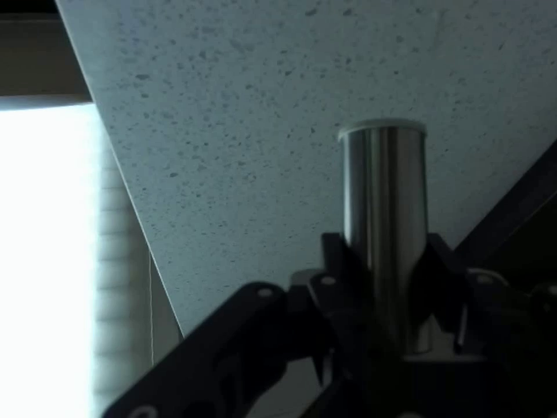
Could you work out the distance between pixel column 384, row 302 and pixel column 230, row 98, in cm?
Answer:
13.5
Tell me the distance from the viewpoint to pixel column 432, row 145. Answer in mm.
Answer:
291
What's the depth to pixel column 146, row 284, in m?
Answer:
0.717
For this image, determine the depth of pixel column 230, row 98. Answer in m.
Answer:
0.224
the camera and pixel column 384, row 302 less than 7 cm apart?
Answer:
No
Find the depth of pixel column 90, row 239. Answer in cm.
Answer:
74.8
